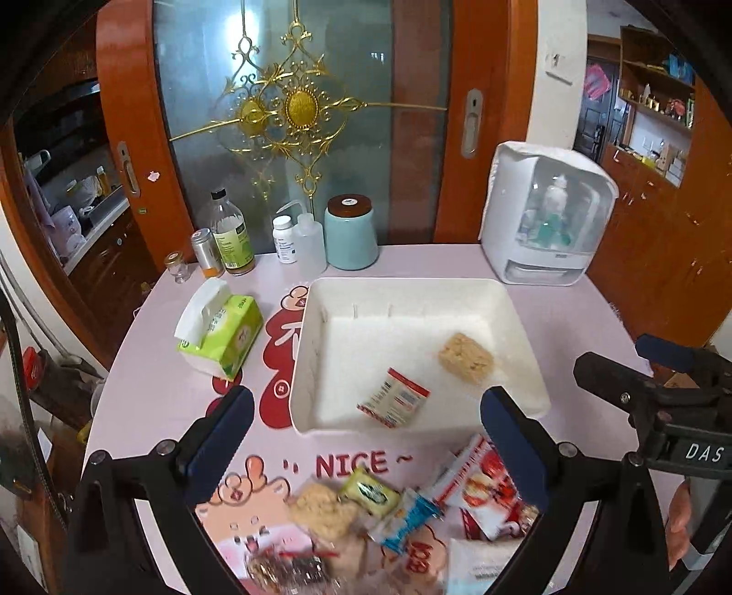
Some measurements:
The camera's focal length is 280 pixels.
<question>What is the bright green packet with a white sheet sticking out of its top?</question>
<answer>It is a pack of tissues.</answer>
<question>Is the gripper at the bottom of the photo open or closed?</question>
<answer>The gripper is open.</answer>
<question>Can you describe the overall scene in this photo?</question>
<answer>A gripper reaches over a pale pink table in a home, with a white tray in the middle and packaged snacks heaped in front of it. Bottles, a jar, a pack of tissues and a white cabinet-like container stand around the tray. Behind the table are wooden-framed glass doors with a gold ornamental design.</answer>
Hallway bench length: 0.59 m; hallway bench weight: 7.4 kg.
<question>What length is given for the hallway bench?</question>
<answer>The hallway bench's length is given as 0.59 m.</answer>
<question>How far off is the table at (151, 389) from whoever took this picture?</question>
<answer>It's roughly 38.2 cm from the lens.</answer>
